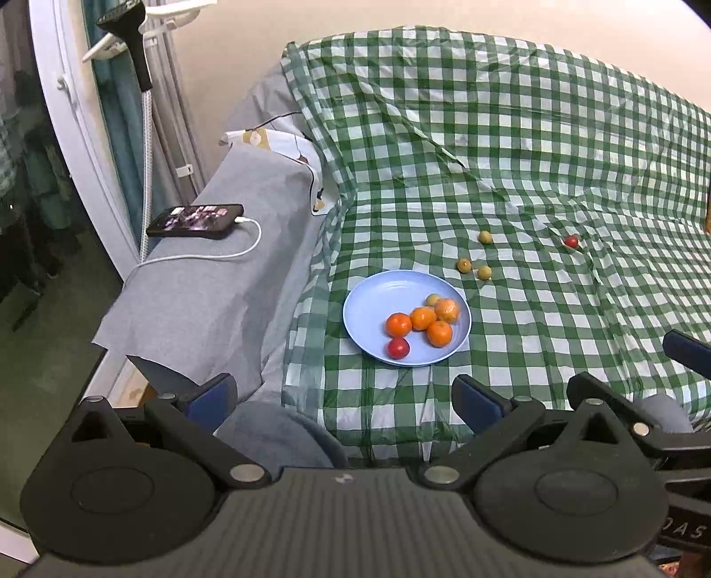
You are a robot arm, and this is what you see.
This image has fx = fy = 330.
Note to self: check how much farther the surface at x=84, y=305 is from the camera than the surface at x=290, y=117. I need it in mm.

around 181 millimetres

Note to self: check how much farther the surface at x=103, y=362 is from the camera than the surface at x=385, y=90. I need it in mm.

around 210 millimetres

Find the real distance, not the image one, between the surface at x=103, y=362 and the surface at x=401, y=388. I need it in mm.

around 1028 millimetres

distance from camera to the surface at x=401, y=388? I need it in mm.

around 432 millimetres

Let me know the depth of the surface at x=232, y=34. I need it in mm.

around 739 millimetres

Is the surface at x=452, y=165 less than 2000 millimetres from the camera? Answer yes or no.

yes

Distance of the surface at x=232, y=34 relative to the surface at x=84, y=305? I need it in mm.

around 1031 millimetres

